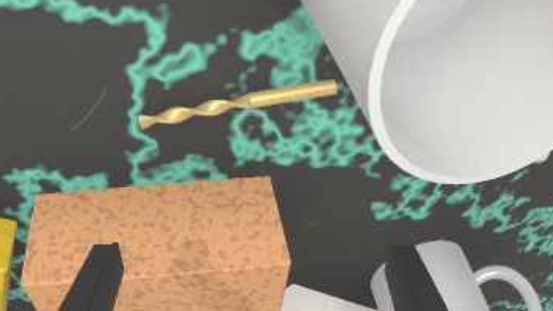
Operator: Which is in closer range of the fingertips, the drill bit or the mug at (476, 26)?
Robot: the drill bit
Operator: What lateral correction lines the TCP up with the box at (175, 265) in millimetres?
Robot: left 34 millimeters
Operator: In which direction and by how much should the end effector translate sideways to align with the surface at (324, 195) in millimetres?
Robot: right 38 millimeters
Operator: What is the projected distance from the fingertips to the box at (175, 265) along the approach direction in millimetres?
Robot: 31 millimeters
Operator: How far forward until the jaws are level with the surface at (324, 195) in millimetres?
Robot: 97 millimeters
